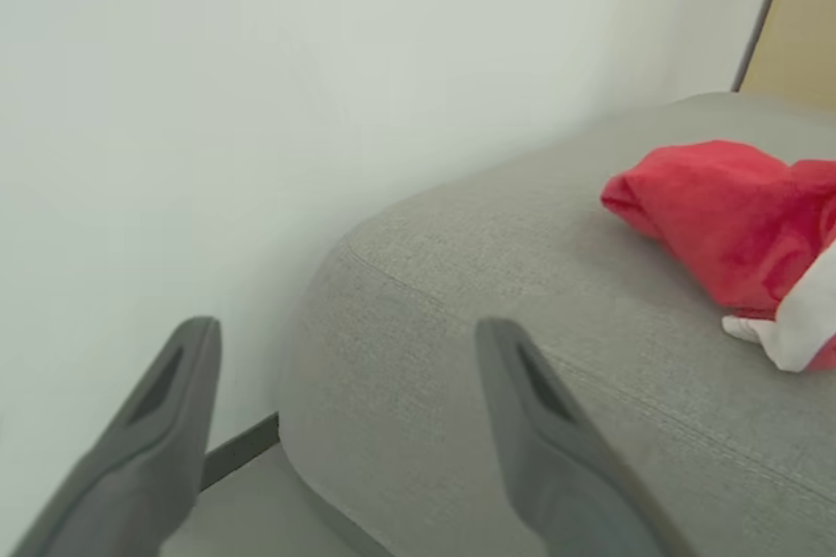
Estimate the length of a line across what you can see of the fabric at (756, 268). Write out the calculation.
Real size ≈ 10.9 cm
Edges: (747, 340), (772, 158)
Size in the image = √((772 - 747)² + (340 - 158)²) = 184 px
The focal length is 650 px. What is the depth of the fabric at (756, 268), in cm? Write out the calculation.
Depth = focal length × real size / size in the image = 650 × 10.9 / 184 = 38.5 cm
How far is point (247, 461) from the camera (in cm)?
71.5
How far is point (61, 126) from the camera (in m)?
0.412
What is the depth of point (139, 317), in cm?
52.7
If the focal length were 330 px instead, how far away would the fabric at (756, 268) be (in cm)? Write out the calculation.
Depth = focal length × real size / size in the image = 330 × 10.9 / 184 = 19.5 cm
